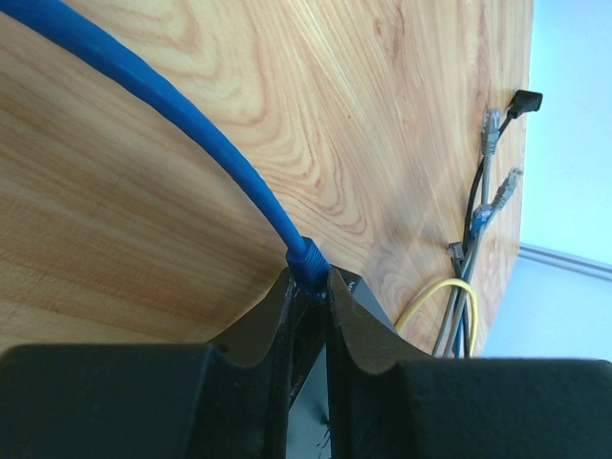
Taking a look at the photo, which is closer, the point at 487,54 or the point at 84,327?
the point at 84,327

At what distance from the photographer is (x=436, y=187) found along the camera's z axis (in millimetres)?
282

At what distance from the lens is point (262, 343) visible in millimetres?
81

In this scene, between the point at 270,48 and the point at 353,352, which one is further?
the point at 270,48

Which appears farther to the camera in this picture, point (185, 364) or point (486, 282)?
point (486, 282)

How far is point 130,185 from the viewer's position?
9.3 cm

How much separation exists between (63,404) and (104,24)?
80mm

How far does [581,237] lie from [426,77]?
2.329 ft

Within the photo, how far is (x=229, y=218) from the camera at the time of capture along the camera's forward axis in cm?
12.3

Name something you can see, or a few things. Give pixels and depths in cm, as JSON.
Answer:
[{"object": "blue plug", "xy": [308, 260], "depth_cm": 13.5}]

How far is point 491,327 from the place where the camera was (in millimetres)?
866

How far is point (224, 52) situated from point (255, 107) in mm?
19

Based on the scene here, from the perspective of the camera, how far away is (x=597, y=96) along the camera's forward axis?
43.7 centimetres

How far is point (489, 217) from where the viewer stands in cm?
33.3

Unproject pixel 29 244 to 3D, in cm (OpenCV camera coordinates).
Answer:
(-6.0, 0.3, 7.9)

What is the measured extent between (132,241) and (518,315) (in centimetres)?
94.3

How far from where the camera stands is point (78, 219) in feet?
0.280

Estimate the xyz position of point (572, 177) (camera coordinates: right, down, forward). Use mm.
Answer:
(412, -87, 586)
